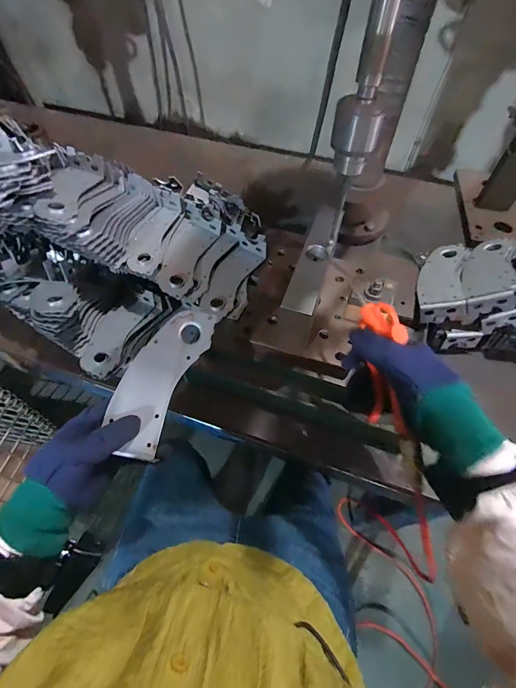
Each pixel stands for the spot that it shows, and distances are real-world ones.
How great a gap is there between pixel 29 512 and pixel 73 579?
0.292ft

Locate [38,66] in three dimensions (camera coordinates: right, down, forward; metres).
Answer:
(-0.876, -1.105, 1.366)

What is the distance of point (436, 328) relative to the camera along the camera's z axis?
0.594m

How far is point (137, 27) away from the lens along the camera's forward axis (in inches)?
47.16

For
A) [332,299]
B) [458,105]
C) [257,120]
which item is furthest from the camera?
[257,120]

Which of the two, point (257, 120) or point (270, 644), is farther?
point (257, 120)

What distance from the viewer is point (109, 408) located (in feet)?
1.187

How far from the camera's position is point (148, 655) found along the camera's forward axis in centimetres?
23.8

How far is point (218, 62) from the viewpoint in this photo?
122.6 centimetres

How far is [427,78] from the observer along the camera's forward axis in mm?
1031

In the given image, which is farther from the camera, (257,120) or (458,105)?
(257,120)

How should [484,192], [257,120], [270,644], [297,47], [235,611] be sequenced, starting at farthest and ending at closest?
[257,120] → [297,47] → [484,192] → [235,611] → [270,644]

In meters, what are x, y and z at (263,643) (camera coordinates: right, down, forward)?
(0.004, 0.223, 0.256)

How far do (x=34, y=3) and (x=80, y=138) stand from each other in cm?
86.5

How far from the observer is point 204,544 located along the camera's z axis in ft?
1.558

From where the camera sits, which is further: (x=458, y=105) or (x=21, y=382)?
(x=21, y=382)

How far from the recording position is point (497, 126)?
40.68 inches

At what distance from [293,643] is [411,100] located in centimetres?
137.1

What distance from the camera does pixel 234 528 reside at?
544 millimetres

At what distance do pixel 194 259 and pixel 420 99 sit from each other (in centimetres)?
99.5

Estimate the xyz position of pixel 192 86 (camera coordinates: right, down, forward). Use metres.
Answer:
(-0.242, -0.954, 1.269)

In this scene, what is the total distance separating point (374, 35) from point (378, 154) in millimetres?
301

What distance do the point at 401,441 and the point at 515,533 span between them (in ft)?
0.381
